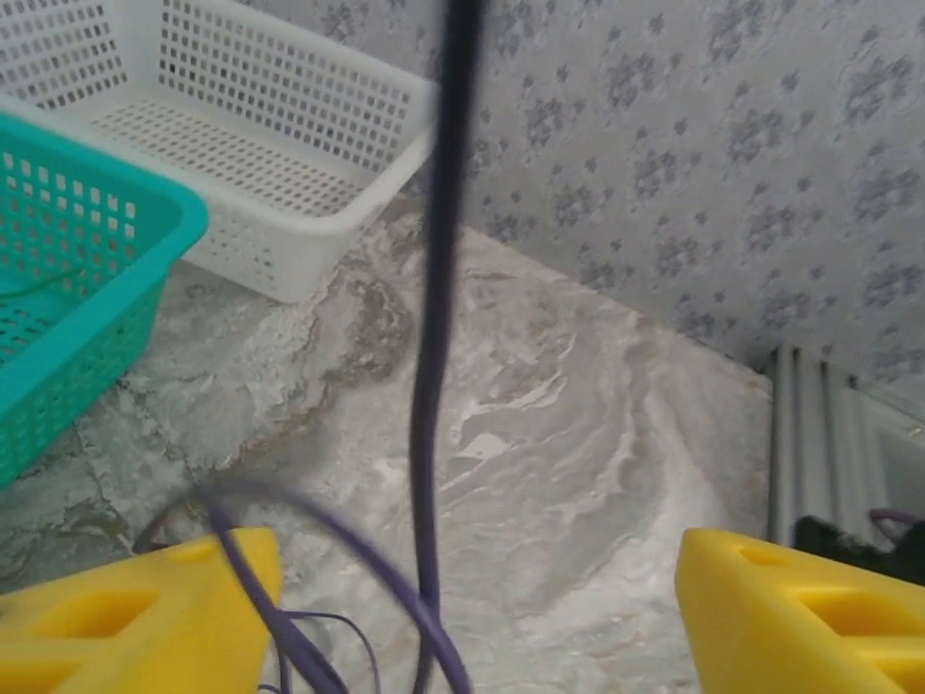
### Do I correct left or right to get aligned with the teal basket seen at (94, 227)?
left

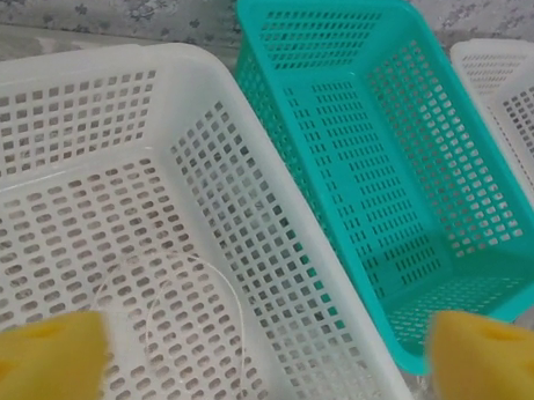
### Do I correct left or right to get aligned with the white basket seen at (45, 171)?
left

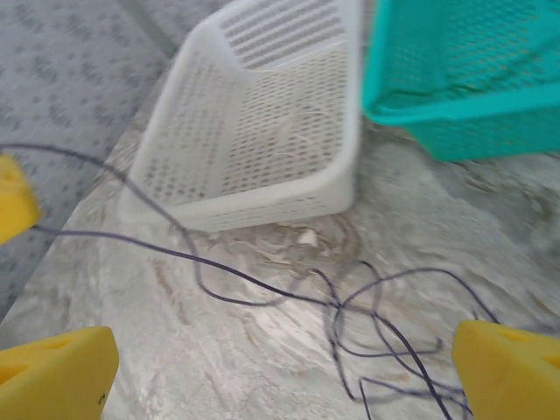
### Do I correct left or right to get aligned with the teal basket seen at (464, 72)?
right

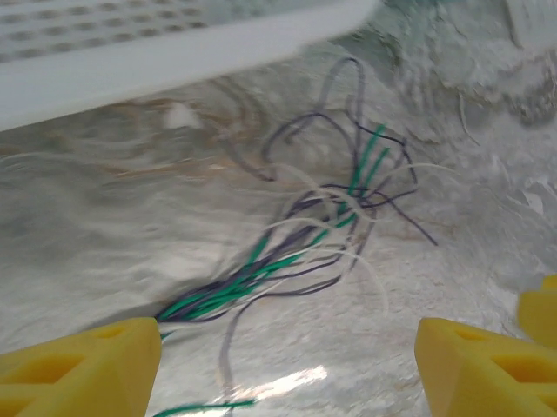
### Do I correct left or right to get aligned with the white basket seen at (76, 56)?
left

